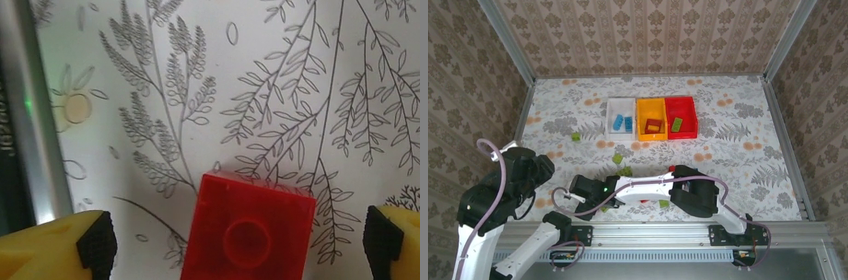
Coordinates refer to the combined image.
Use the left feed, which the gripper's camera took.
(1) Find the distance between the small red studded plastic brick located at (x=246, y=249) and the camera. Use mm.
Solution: Roughly 98mm
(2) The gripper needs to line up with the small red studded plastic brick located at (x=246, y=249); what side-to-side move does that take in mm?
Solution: Right 2mm
